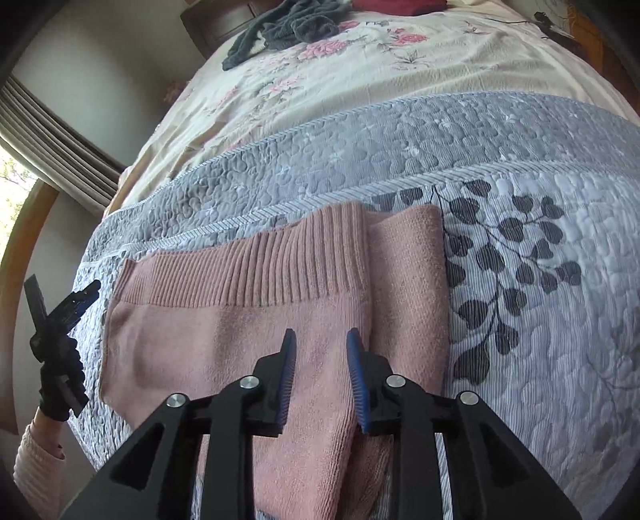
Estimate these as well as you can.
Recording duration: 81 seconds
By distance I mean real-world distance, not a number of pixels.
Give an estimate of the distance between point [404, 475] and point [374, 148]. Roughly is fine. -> Roughly 285 mm.
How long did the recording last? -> The recording lasted 81 seconds.
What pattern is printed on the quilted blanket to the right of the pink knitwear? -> Dark grey leaves on branching stems
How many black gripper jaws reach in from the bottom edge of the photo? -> There are two black gripper jaws.
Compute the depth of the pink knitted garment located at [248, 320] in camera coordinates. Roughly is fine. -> Roughly 210 mm.
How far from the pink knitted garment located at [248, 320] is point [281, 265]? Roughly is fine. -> Best guess: 58 mm.
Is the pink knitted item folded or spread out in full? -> The pink knitted item is folded.
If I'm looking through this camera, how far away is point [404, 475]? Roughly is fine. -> Looks like 41 mm.
